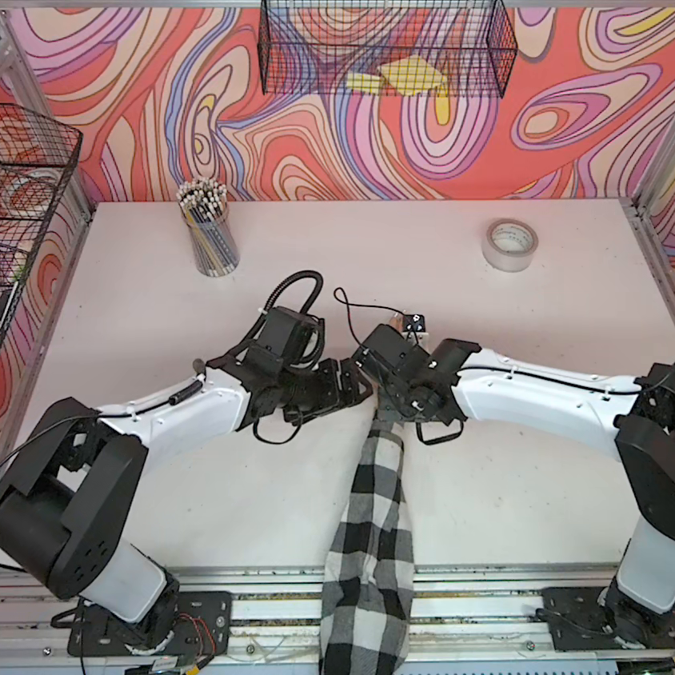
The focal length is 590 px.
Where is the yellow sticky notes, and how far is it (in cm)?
(411, 74), 92.6 cm
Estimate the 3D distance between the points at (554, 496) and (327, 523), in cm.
33.2
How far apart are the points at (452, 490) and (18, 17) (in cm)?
100.4
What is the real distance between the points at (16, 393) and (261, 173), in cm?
60.5
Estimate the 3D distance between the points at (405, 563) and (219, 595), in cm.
24.9
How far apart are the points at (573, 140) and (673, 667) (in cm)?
86.4
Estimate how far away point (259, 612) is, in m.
0.765
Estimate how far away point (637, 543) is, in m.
0.575
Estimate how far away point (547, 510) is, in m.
0.846
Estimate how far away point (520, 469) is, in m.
0.880
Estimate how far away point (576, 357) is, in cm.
100.0
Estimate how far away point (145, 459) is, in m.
0.465
